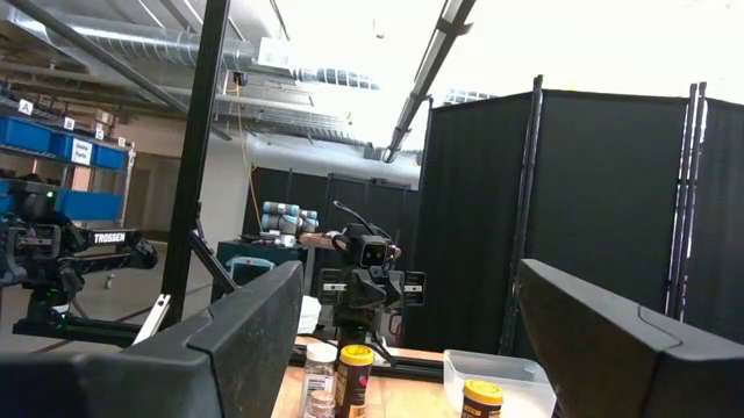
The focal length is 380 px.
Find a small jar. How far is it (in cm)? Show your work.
Location: (321, 353)
Opposite edges: (304, 377), (333, 380)
Apparent span = √((333 - 304)² + (380 - 377)²) = 29 px
Actual span ≈ 4.1 cm
Distance from the camera = focal length × actual span / apparent span = 380 × 4.1 / 29 = 53.7 cm
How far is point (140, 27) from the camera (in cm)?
333.3
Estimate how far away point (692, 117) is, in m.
1.297
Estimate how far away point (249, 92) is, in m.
4.164
